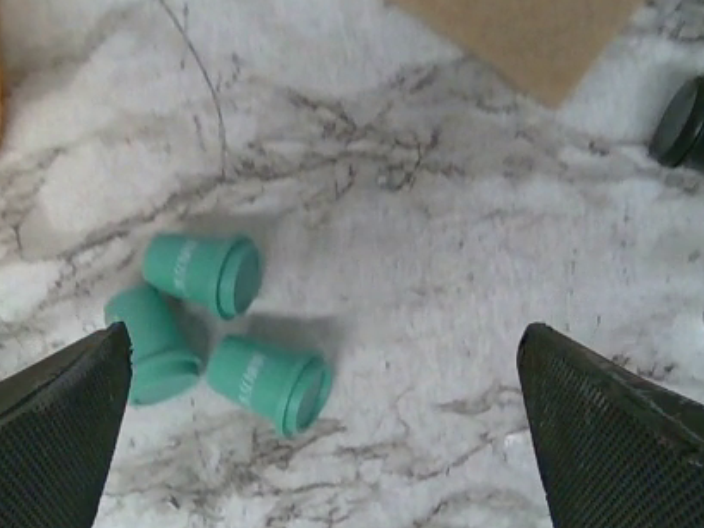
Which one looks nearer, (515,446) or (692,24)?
(515,446)

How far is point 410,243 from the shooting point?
30.2 centimetres

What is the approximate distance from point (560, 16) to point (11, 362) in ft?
0.98

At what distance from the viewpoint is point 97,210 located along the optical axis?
0.31 m

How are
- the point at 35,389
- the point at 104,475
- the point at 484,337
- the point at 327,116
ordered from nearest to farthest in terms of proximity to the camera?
the point at 35,389, the point at 104,475, the point at 484,337, the point at 327,116

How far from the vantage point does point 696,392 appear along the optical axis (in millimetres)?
286

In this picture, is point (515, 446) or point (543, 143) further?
point (543, 143)

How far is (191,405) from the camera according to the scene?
28.8 cm

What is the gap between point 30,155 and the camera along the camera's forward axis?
315 mm

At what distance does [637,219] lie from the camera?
30.3 centimetres

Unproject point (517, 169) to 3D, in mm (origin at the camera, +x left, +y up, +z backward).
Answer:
(-75, 43, -309)

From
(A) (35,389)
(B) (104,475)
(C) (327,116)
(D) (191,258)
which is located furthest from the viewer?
(C) (327,116)

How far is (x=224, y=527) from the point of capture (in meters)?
0.28

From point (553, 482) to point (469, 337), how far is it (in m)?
0.17

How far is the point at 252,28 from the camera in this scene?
1.074 ft

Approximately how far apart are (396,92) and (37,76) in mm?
175

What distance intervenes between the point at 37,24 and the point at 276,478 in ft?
0.81

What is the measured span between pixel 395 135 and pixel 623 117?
0.347 ft

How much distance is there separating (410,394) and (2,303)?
18.6cm

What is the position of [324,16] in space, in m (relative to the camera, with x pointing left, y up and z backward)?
(0.014, 0.120, -0.328)

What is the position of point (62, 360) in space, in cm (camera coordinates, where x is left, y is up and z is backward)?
(5.2, -1.7, -12.0)

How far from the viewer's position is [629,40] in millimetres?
322

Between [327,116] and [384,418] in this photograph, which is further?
[327,116]
